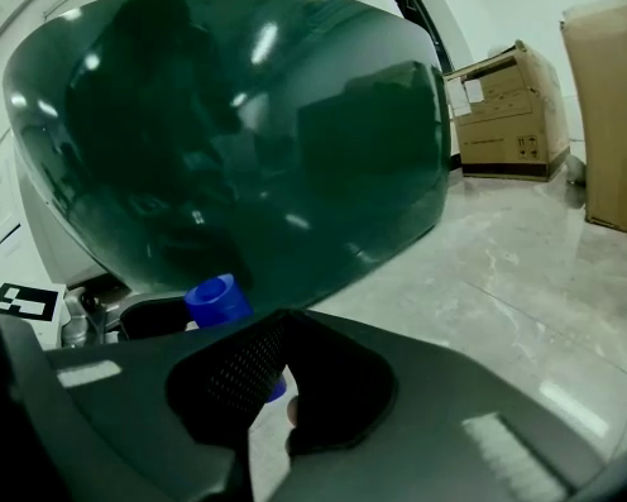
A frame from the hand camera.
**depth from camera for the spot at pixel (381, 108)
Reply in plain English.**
Along the camera's viewing axis, the spot at pixel (381, 108) is 24.6 centimeters out.

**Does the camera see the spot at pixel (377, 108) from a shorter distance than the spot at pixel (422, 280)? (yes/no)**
yes

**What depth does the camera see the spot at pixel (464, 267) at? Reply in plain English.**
The camera depth at the spot at pixel (464, 267) is 31.9 centimeters.

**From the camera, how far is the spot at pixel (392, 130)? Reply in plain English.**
From the lens, the spot at pixel (392, 130) is about 27.6 centimeters away.

